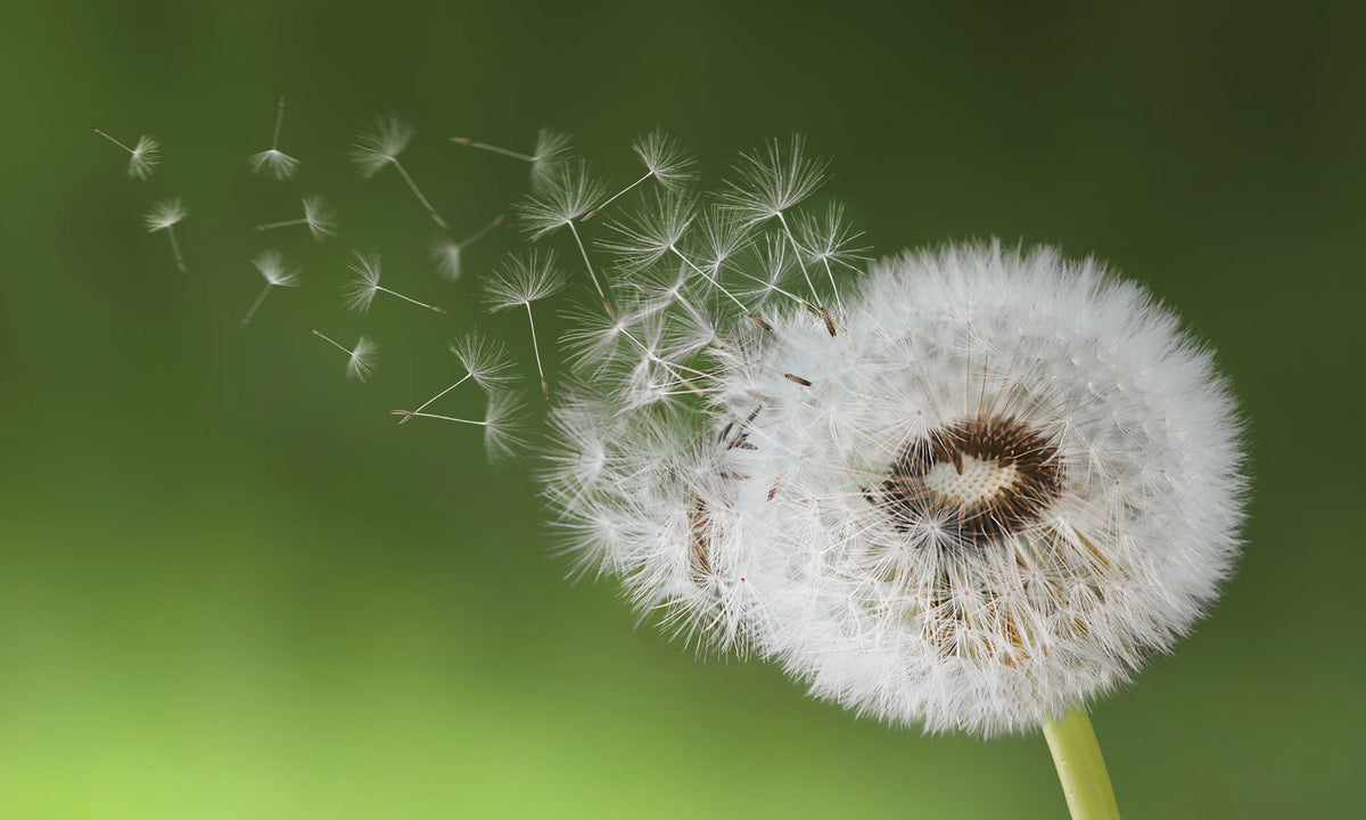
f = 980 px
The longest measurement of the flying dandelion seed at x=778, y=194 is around 1.8 cm.
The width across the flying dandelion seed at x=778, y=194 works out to 0.9 cm.
